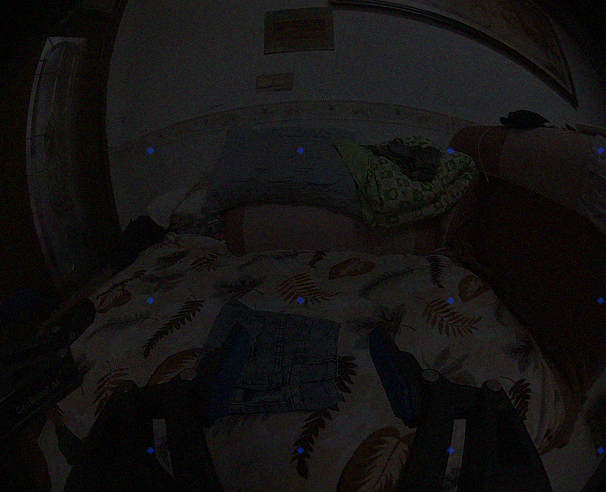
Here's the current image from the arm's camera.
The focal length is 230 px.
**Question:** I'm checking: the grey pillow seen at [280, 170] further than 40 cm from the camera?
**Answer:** Yes.

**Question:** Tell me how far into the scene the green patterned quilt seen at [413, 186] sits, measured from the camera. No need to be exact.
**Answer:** 65 cm.

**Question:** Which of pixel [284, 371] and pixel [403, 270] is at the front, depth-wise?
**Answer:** Pixel [284, 371].

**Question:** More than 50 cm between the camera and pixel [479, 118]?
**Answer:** Yes.

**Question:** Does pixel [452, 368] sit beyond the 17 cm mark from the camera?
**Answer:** Yes.

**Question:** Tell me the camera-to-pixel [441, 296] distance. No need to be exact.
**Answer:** 55 cm.

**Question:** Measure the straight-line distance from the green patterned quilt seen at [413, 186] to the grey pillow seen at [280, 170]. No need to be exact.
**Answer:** 45 cm.

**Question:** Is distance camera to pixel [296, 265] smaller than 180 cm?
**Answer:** Yes.

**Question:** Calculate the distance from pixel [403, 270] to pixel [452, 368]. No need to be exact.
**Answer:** 39 cm.

